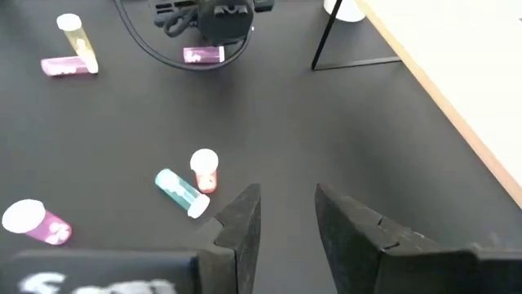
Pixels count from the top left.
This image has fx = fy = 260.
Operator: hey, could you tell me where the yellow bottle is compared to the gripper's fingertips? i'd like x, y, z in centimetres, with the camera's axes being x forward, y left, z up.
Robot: [24.3, 27.3, 19.1]
